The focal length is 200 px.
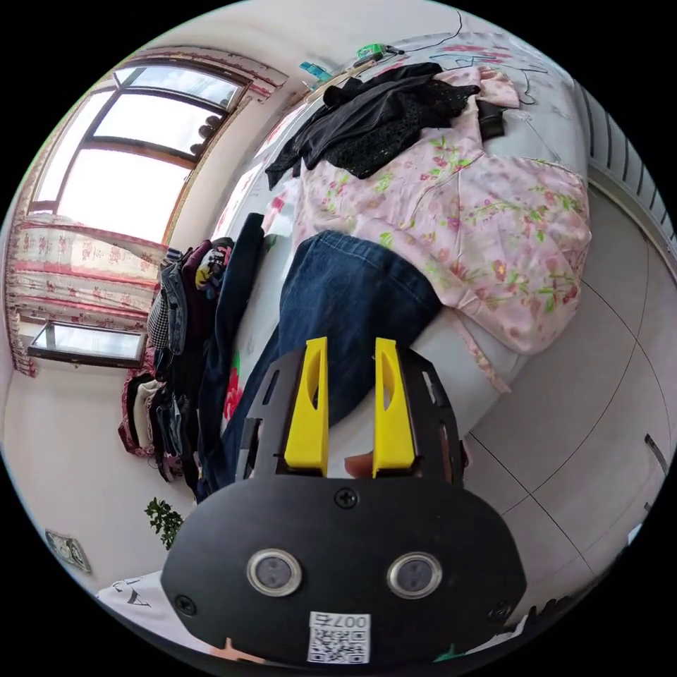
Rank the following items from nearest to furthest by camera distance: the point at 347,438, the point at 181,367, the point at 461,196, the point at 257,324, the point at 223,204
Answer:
the point at 461,196 → the point at 347,438 → the point at 257,324 → the point at 181,367 → the point at 223,204

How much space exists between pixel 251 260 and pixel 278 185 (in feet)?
1.04

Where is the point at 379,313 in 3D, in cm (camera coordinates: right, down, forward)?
(3.8, -2.8, 17.9)

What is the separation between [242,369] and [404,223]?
0.43m

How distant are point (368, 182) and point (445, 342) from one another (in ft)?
0.80

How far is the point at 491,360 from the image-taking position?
0.14m

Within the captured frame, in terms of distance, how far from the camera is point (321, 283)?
9.01 inches

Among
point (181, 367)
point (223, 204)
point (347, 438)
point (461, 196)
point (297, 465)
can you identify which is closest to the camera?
point (297, 465)

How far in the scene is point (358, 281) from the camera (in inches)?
7.39

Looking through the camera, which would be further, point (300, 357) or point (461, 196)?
point (461, 196)

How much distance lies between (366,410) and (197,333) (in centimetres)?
70.4

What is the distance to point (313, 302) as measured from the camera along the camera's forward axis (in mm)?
232

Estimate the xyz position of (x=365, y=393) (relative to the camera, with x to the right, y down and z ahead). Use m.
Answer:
(0.029, 0.051, 0.200)

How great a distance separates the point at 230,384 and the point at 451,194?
0.60 meters

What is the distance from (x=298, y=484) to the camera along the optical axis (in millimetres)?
47

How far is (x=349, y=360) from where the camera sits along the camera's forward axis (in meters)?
0.20

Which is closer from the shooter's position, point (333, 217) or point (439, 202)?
point (439, 202)

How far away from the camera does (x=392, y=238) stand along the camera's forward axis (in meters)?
0.16

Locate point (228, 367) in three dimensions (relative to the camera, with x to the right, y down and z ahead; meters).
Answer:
(-0.301, 0.064, 0.491)

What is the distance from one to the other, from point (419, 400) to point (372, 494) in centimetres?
4.4

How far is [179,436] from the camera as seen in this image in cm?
80.3

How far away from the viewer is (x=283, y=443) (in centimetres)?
6.4

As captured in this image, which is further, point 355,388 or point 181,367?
point 181,367
